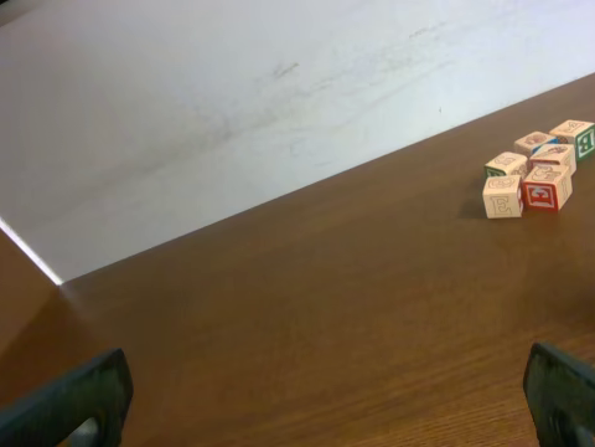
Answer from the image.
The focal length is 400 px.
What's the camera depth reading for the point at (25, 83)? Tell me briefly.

Close to 22.9 in.

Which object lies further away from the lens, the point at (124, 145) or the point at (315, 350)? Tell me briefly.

Probably the point at (124, 145).

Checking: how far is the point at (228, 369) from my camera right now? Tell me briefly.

14.4 in.

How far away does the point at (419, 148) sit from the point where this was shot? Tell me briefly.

It's about 22.6 in away.

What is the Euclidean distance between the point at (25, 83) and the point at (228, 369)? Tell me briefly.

19.6 in

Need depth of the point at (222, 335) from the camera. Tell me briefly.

The point at (222, 335) sits about 16.1 in away.

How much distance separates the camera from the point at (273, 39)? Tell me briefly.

Its depth is about 20.9 in.

